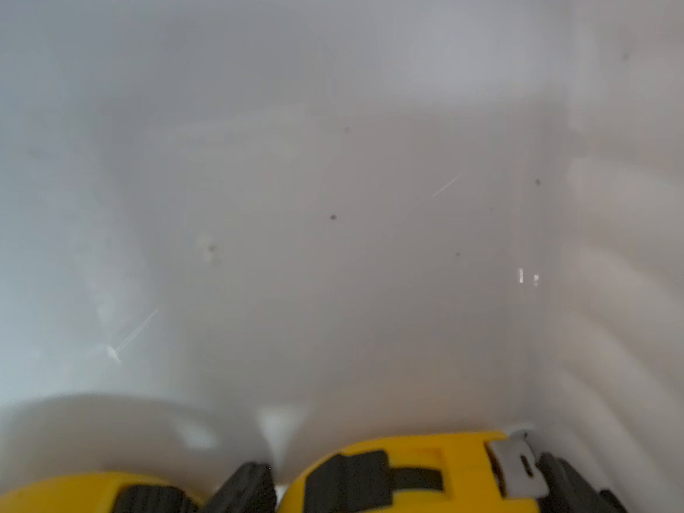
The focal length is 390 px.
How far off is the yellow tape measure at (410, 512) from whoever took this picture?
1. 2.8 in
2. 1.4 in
1. 2.8 in
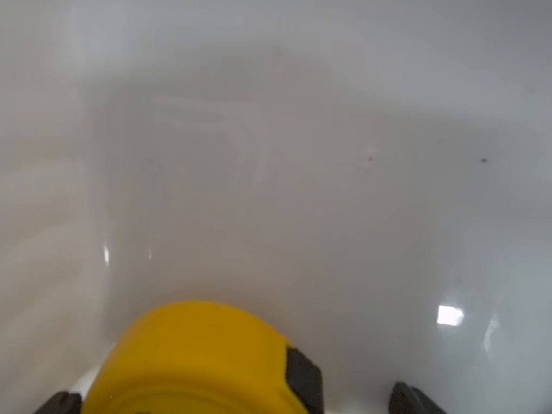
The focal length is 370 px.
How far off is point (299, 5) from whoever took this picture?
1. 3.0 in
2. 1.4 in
1. 3.0 in
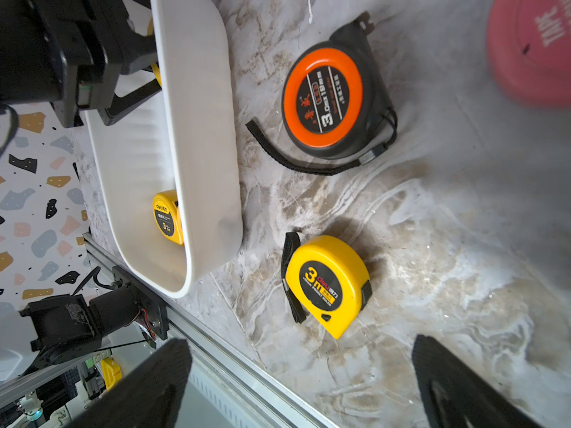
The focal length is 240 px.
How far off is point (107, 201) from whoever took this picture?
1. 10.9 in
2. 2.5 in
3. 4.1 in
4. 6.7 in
1. 10.9 in
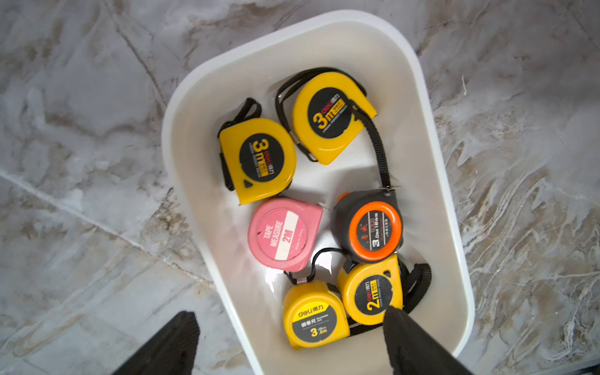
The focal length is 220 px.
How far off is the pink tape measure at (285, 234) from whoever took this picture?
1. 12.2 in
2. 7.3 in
2. 7.3 in
